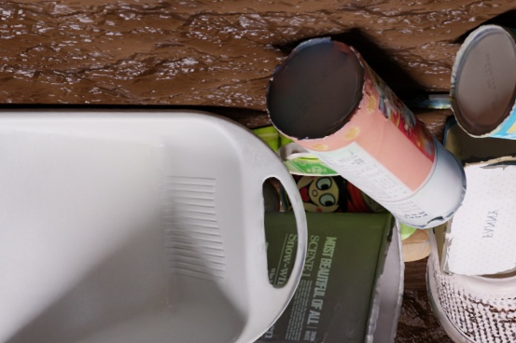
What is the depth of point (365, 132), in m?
0.575
